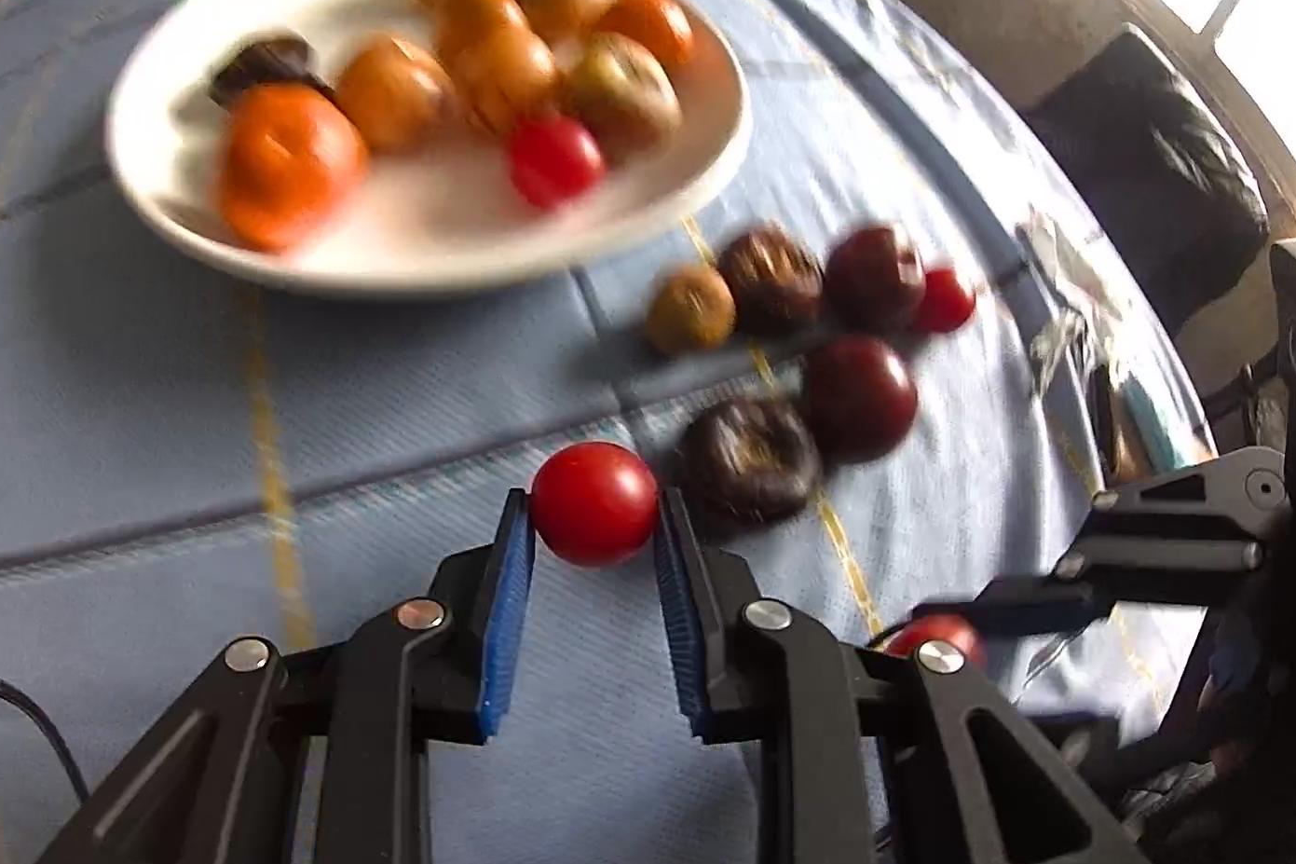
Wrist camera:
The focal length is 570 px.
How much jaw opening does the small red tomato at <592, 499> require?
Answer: 2.6 centimeters
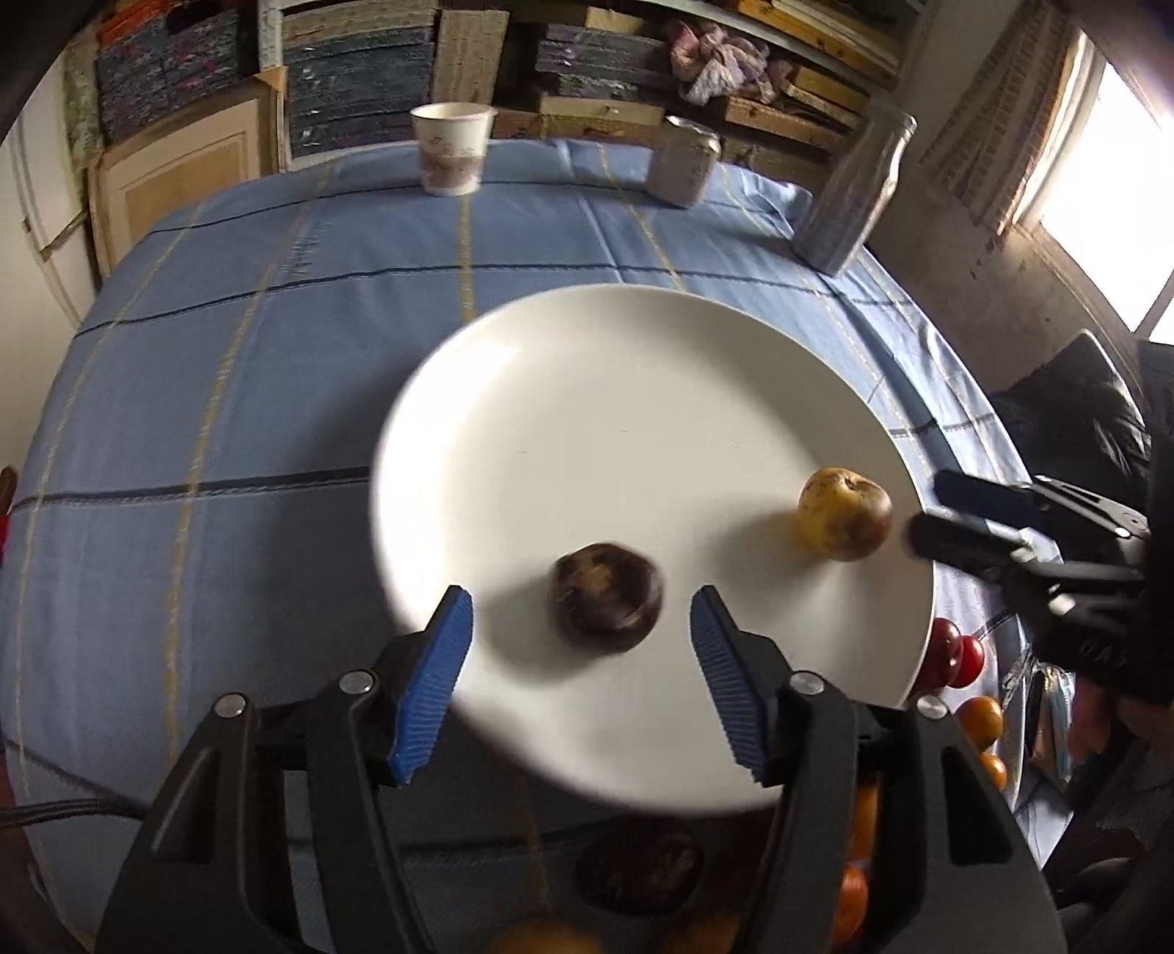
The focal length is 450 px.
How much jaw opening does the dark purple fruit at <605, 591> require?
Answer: 3.9 centimeters
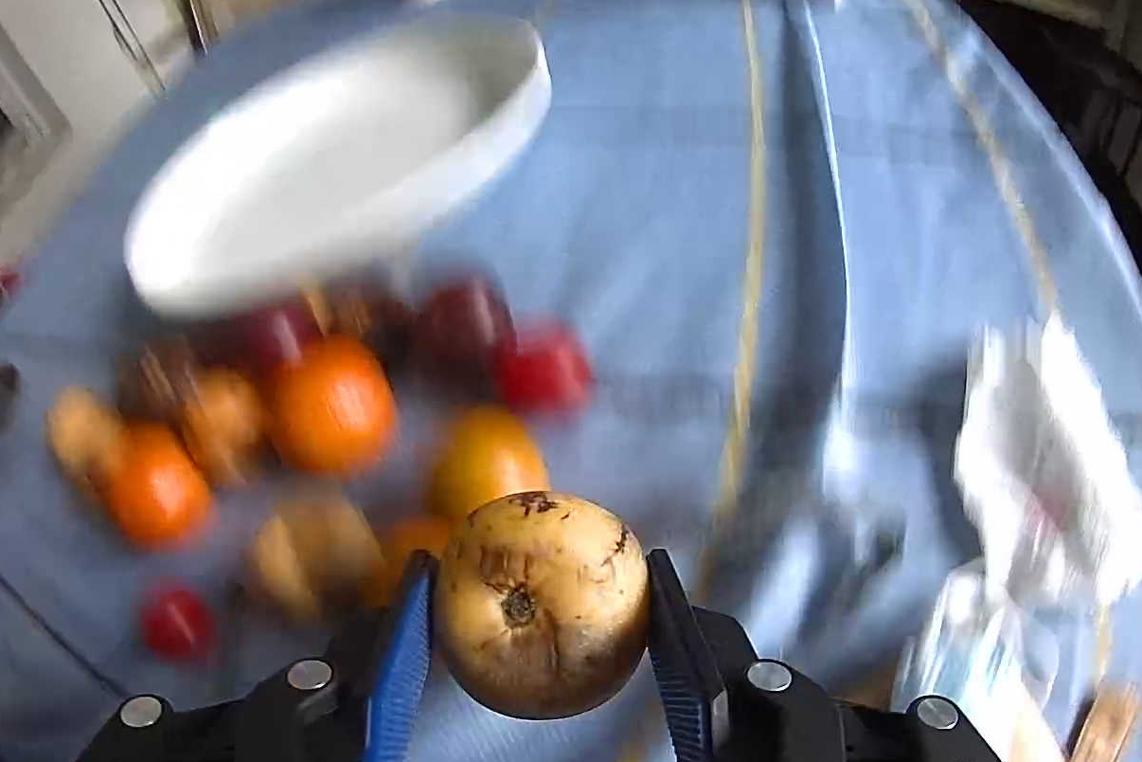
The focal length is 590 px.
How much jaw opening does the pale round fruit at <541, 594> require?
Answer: 3.9 centimeters
